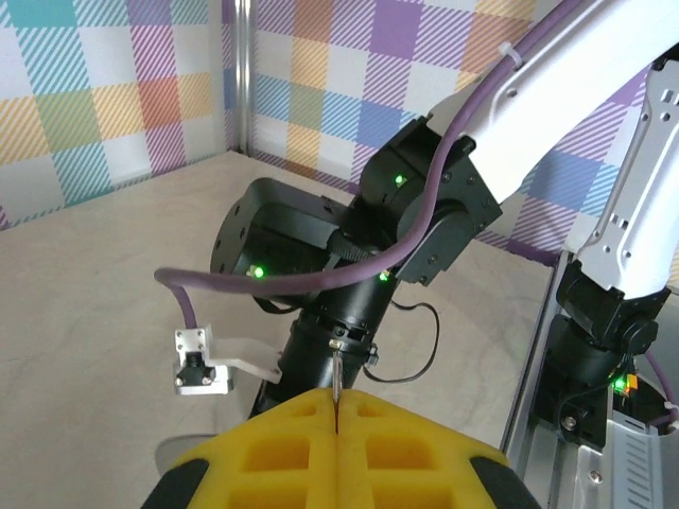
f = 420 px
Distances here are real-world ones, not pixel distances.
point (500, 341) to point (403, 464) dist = 498 mm.
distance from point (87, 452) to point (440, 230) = 344 mm.
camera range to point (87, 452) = 350 mm.
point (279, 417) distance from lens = 77 mm.
